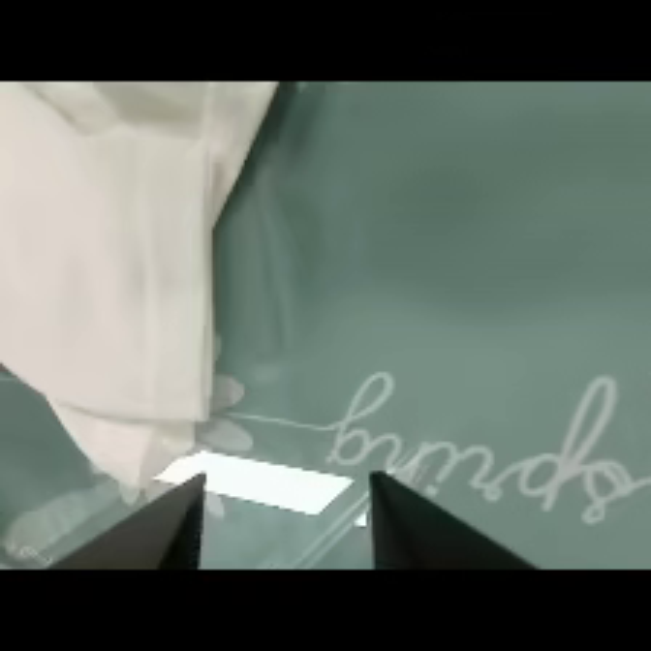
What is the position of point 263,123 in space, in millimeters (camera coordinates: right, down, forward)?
(-6, -76, 212)

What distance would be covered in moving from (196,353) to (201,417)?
0.029 meters

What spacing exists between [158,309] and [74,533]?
0.171m

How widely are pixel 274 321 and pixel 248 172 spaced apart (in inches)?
2.04

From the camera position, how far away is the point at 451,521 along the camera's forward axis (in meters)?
0.158

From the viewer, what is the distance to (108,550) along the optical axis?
5.43 inches

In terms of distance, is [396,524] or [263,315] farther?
[263,315]

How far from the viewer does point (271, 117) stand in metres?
0.210

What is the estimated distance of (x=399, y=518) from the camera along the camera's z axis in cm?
16.5

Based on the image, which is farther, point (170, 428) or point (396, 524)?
point (170, 428)

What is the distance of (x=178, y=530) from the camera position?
0.158 m

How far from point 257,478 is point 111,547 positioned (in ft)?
0.446

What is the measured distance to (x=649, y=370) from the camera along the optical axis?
17.3 cm

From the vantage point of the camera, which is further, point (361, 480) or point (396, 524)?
point (361, 480)

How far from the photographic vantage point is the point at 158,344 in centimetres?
27.6

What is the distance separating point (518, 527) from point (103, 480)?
8.28 inches

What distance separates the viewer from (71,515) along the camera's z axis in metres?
0.370

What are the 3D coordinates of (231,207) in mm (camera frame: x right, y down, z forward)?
(-18, -54, 231)

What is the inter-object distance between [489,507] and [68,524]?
25.1 centimetres

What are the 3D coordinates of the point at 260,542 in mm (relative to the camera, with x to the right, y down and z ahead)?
(-10, 77, 286)

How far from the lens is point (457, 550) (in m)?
0.141
